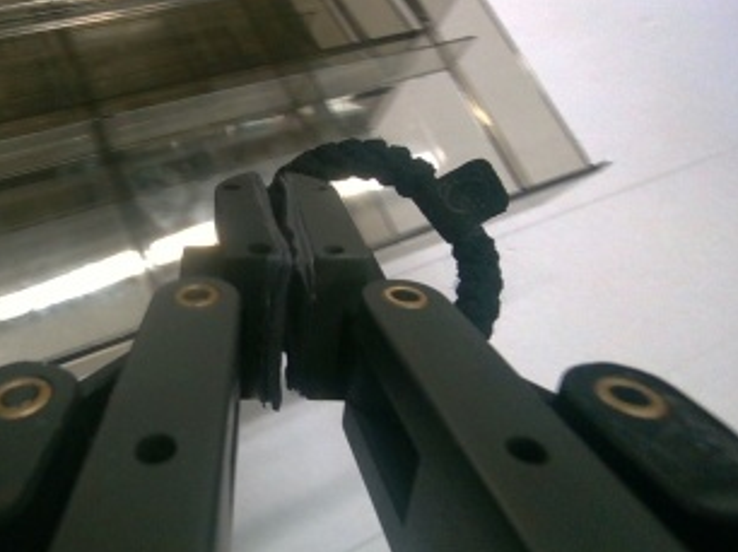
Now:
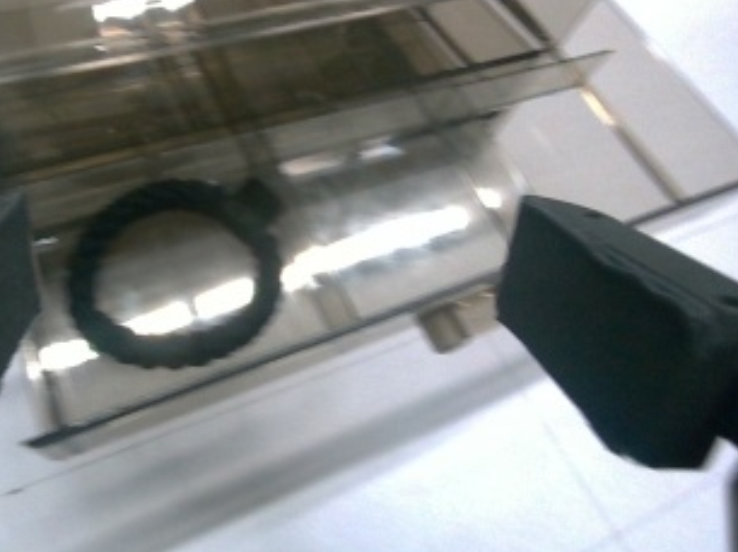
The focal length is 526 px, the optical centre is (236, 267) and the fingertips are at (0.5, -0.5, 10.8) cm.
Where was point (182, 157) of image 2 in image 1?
[26, 140]
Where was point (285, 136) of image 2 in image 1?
[143, 118]
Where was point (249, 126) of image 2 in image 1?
[109, 107]
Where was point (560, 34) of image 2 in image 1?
[438, 15]
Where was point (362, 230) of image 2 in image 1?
[210, 217]
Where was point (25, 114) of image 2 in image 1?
out of view
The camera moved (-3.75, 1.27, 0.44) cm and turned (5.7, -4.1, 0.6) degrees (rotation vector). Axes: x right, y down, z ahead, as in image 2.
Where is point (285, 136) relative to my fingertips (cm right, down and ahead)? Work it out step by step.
Match in image 1: (143, 118)
Lens distortion: small
With the camera's turn undone = (143, 118) rotated by (-5.7, 4.1, -0.6) degrees = (182, 175)
Disparity in x = 182 - 285 = -103 px
Pixels from centre = 182 - 236 = -54 px
Depth = (focal length * move right - pixels from centre * move ahead) / disparity = (526 * (-3.75) - (-54) * 0.44) / (-103) = (-1972.5 - (-23.76)) / (-103) = -1948.74 / (-103) = 18.9 cm
Right of the camera = (x - centre x) * depth / focal length = (285 - 236) * 18.9 / 526 = 1.8 cm
Down from the camera = (y - centre y) * depth / focal length = (136 - 267) * 18.9 / 526 = -4.7 cm
From the fingertips = (right, down, depth) - fingertips = (1.8, -4.7, 18.9) - (0.5, -0.5, 10.8) = (1.3, -4.2, 8.1) cm
Would the fingertips close on that exact spot? no
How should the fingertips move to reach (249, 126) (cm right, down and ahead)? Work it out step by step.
Match in image 1: (109, 107)
Lens distortion: small
With the camera's turn undone = (109, 107) rotated by (-5.7, 4.1, -0.6) degrees = (149, 166)
Disparity in x = 149 - 249 = -100 px
Pixels from centre = 149 - 236 = -87 px
Depth = (focal length * move right - pixels from centre * move ahead) / disparity = (526 * (-3.75) - (-87) * 0.44) / (-100) = (-1972.5 - (-38.28)) / (-100) = -1934.22 / (-100) = 19.3 cm
Right of the camera = (x - centre x) * depth / focal length = (249 - 236) * 19.3 / 526 = 0.5 cm
Down from the camera = (y - centre y) * depth / focal length = (126 - 267) * 19.3 / 526 = -5.2 cm
From the fingertips = (right, down, depth) - fingertips = (0.5, -5.2, 19.3) - (0.5, -0.5, 10.8) = (0.0, -4.7, 8.5) cm
Would the fingertips close on that exact spot? no
